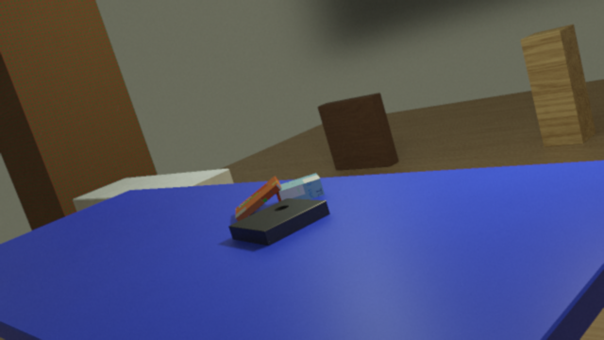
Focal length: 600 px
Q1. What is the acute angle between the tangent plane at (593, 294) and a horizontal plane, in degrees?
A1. 90

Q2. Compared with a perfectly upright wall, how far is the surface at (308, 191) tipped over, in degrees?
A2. 0

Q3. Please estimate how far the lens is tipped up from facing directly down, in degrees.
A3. 79

